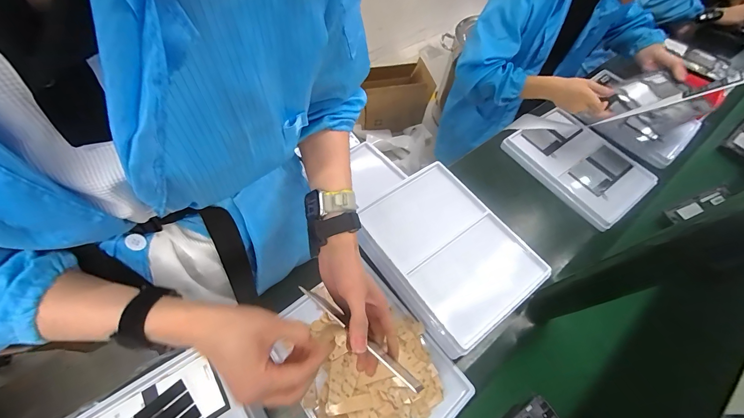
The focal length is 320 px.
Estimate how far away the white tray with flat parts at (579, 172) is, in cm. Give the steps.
Opposite edges: (517, 130), (622, 216)
True size ≈ 35.5 cm
Size in pixels = √((622 - 517)² + (216 - 130)²) = 136 px
Distance from the camera = focal length × true size / size in pixels = 320 × 35.5 / 136 = 83.5 cm
